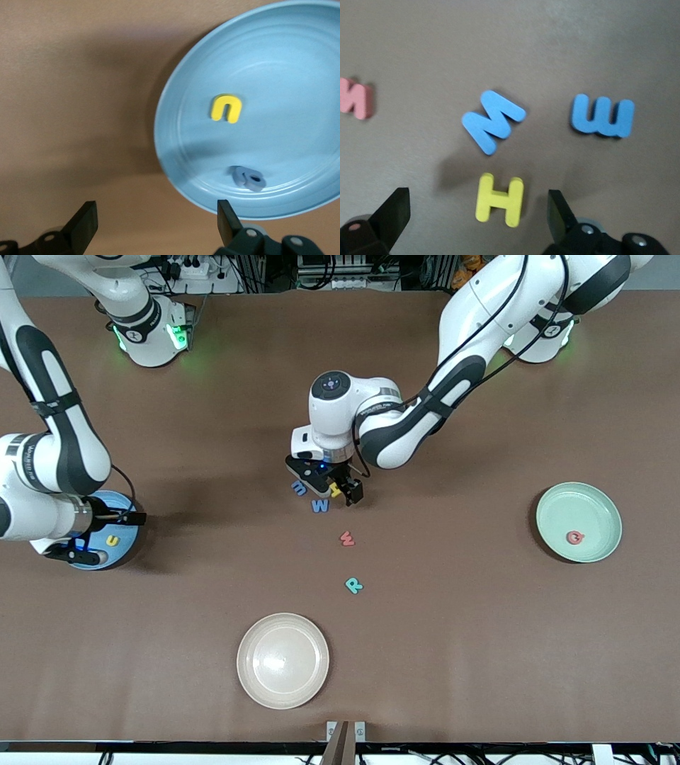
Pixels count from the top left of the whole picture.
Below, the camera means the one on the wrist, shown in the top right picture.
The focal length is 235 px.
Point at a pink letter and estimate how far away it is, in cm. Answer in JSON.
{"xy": [349, 97], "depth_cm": 16.8}
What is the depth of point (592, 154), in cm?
15.5
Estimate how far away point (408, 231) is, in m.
0.17
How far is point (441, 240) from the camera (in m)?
0.17
